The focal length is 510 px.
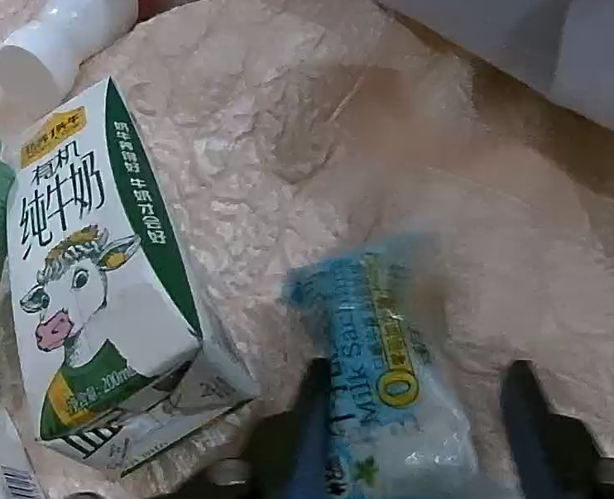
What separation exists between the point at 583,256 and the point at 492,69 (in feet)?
0.261

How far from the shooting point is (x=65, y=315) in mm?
108

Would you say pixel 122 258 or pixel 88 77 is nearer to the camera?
pixel 122 258

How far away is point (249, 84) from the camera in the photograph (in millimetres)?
179

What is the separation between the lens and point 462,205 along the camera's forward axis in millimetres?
145

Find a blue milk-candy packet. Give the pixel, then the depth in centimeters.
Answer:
[390, 405], 9.7 centimeters

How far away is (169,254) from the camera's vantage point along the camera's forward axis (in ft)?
0.381

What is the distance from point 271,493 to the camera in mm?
78

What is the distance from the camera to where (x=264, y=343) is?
0.138 m

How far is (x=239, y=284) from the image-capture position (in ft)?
0.486

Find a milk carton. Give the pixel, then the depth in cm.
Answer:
(108, 289), 10.9 cm

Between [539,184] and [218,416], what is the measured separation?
0.374 feet

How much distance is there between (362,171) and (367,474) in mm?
94

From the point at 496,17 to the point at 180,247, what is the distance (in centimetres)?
11.3

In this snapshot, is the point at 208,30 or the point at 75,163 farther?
the point at 208,30

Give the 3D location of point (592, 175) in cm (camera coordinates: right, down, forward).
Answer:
(8.8, -2.3, 13.9)

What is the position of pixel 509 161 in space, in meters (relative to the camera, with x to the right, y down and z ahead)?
(0.063, -0.028, 0.149)

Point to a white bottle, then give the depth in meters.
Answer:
(83, 24), 0.192 meters

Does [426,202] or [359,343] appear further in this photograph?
[426,202]

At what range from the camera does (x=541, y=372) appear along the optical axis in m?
0.115
